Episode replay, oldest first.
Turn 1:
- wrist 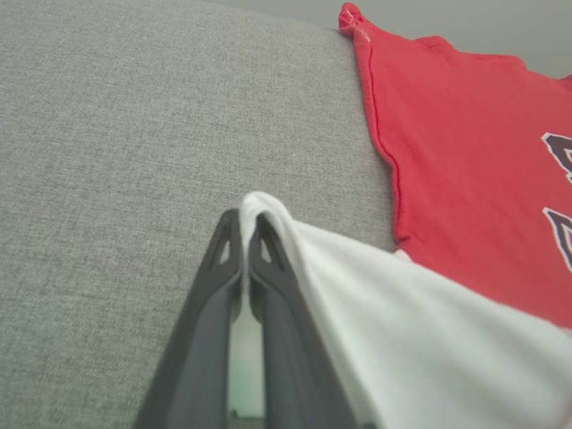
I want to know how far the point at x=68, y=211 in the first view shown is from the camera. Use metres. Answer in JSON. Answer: {"estimate_m": 0.123}
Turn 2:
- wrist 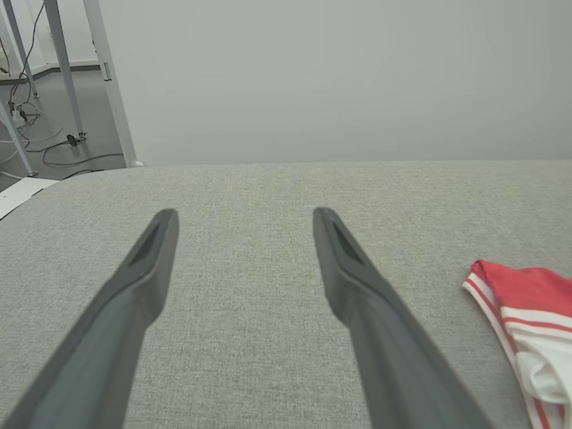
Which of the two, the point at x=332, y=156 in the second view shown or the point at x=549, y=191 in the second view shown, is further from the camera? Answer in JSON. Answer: {"estimate": "point at x=332, y=156 in the second view shown"}
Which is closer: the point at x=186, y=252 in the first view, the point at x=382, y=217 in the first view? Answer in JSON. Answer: {"estimate": "point at x=186, y=252 in the first view"}
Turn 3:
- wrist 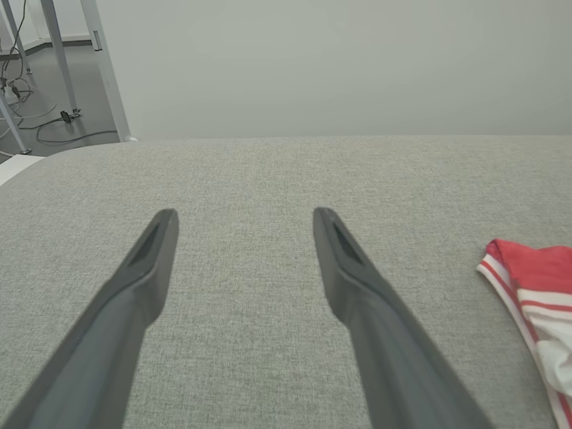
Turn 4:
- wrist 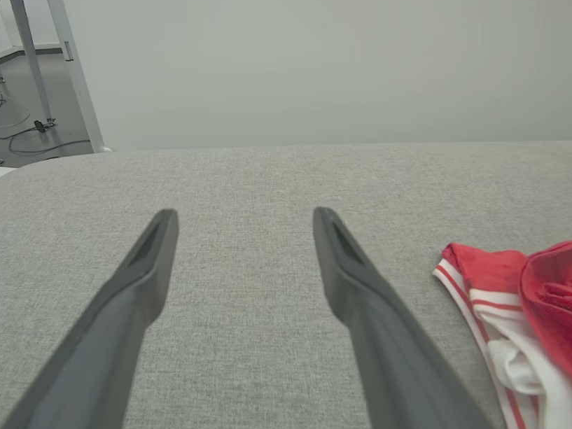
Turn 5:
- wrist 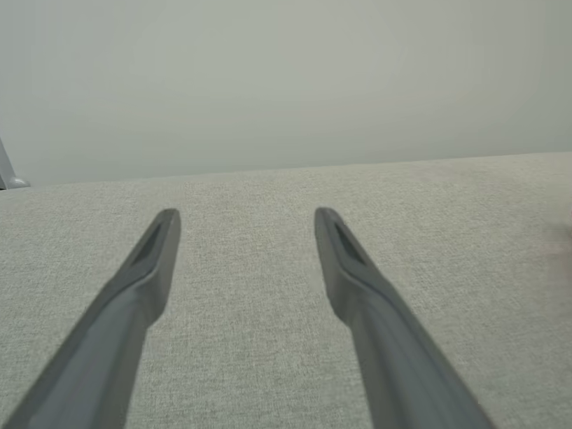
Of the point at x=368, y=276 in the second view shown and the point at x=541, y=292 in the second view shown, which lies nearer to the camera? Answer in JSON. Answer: {"estimate": "point at x=368, y=276 in the second view shown"}
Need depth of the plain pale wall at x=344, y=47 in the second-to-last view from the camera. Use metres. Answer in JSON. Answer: {"estimate_m": 0.566}
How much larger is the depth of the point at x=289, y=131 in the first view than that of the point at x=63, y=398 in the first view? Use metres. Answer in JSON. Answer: {"estimate_m": 0.092}
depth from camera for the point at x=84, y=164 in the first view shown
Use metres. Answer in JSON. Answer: {"estimate_m": 0.136}
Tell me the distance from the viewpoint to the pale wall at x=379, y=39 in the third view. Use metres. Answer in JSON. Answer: {"estimate_m": 0.558}
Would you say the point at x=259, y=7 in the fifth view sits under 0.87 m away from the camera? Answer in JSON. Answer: {"estimate": true}
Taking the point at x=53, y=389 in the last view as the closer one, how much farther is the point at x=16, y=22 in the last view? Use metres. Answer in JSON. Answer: {"estimate_m": 0.382}
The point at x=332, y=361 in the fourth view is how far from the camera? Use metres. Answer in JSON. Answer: {"estimate_m": 0.204}
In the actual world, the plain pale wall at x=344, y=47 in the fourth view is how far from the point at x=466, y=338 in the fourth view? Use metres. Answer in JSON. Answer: {"estimate_m": 0.492}
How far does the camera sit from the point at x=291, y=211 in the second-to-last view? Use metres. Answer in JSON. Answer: {"estimate_m": 0.306}
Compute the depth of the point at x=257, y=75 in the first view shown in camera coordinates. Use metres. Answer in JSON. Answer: {"estimate_m": 0.212}
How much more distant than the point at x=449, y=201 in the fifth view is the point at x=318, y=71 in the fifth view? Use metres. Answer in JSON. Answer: {"estimate_m": 0.198}
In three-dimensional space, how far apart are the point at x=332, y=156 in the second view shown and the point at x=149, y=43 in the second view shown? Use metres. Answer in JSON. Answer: {"estimate_m": 0.409}
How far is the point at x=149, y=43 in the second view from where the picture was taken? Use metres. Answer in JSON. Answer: {"estimate_m": 0.571}
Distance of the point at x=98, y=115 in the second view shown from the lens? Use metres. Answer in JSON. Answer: {"estimate_m": 1.739}
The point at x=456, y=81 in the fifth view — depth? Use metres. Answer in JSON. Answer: {"estimate_m": 0.622}
